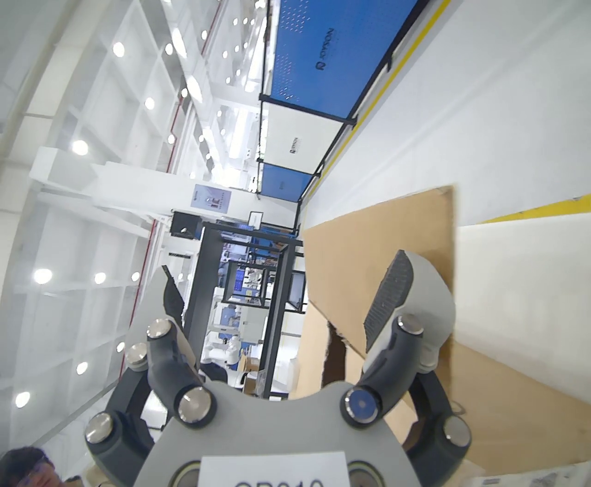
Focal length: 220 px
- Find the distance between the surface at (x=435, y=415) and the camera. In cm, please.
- I'd estimate 6.4 centimeters.
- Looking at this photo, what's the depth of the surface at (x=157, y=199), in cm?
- 311.0 centimeters, roughly.
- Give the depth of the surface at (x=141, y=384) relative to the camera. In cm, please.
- 7.1 centimeters or so.
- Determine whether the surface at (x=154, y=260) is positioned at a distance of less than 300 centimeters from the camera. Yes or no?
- No.
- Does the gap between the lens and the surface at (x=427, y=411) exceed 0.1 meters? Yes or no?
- No.
